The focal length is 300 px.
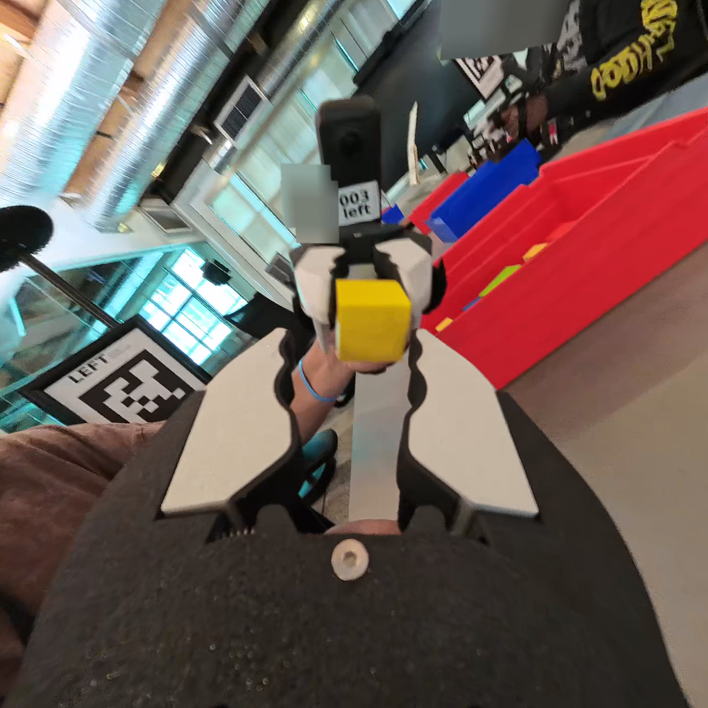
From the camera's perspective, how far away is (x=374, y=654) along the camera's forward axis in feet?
0.13

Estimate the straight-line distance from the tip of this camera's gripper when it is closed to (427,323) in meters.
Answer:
0.36

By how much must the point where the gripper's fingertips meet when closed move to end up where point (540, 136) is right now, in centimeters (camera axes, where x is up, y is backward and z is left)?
(63.7, -74.0, -55.4)

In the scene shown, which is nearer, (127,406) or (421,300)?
(421,300)

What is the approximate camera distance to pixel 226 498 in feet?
0.20

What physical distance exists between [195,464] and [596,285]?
0.34 metres

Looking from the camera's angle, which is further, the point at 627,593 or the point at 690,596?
the point at 690,596

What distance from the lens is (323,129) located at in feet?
0.66

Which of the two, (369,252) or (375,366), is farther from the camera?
(375,366)

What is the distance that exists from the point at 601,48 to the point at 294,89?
4.73 m

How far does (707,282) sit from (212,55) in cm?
372.3

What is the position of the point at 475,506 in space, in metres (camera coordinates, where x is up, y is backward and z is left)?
(-0.031, -0.061, -0.025)

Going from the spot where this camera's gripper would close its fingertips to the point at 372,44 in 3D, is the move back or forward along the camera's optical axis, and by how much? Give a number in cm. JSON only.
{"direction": "forward", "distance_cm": 364.1}

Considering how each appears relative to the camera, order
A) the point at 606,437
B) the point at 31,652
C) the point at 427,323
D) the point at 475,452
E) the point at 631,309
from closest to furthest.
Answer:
the point at 31,652 → the point at 475,452 → the point at 606,437 → the point at 631,309 → the point at 427,323

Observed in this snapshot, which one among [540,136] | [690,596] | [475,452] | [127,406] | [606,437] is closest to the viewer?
[475,452]

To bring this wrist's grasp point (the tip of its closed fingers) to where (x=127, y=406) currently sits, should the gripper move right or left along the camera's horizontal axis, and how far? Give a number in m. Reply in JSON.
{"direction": "left", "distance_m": 0.477}

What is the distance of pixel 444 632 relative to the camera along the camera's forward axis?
42mm

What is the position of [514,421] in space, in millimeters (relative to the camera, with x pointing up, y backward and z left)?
(-18, -81, -44)

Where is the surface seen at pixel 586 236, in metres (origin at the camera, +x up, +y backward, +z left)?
(0.099, -0.250, -0.195)

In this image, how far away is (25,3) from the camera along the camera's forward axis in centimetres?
203.4

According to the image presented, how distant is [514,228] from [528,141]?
0.65m

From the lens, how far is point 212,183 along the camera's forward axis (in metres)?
4.57

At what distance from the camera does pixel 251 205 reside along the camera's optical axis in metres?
4.88

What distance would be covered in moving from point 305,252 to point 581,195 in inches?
15.65

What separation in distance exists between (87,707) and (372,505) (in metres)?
0.33

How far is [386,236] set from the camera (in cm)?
21.4

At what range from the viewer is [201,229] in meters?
4.75
